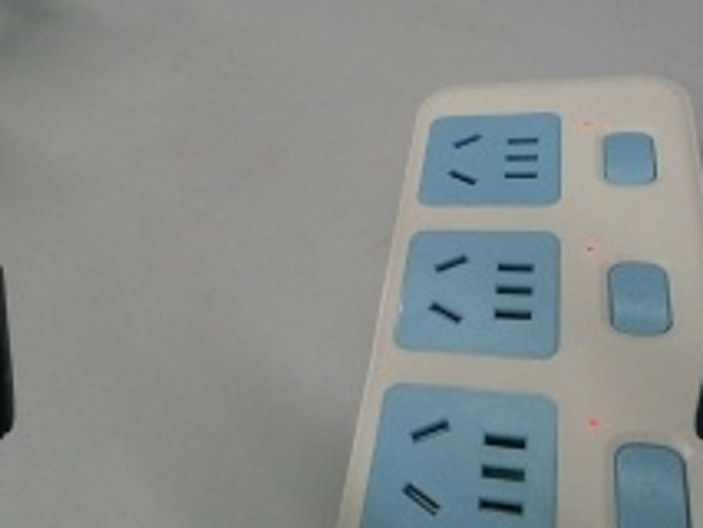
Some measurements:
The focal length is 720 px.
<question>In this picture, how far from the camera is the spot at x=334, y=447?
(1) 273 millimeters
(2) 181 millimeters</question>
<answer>2</answer>
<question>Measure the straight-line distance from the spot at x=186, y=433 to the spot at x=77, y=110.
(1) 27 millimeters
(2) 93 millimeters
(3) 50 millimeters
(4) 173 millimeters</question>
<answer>4</answer>
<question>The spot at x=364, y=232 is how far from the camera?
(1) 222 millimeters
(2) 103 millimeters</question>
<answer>1</answer>
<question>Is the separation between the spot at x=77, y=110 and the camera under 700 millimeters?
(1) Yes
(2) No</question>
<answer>1</answer>
